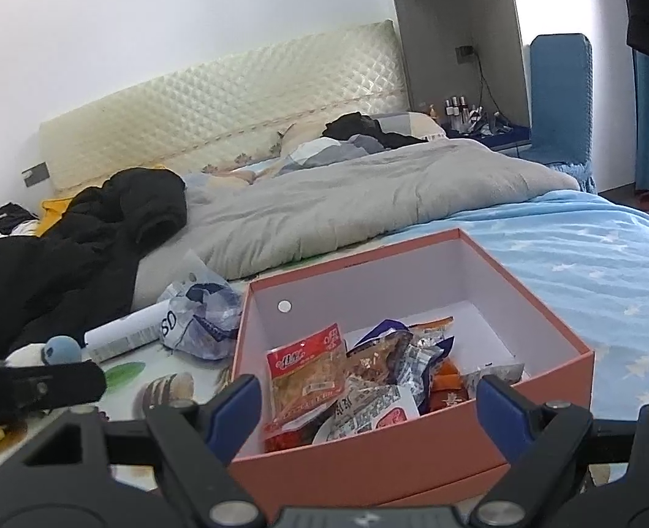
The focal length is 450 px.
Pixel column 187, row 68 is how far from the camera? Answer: 193 cm
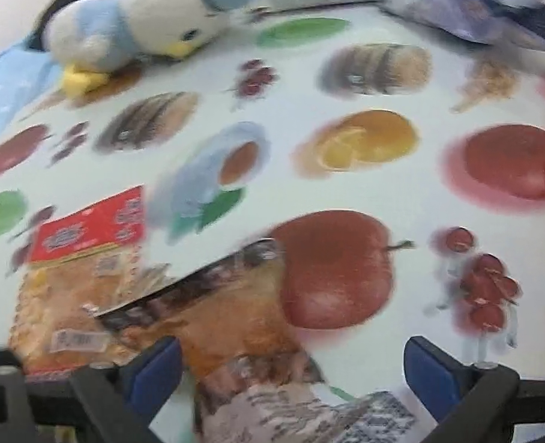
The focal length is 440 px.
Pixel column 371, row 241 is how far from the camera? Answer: 25 cm
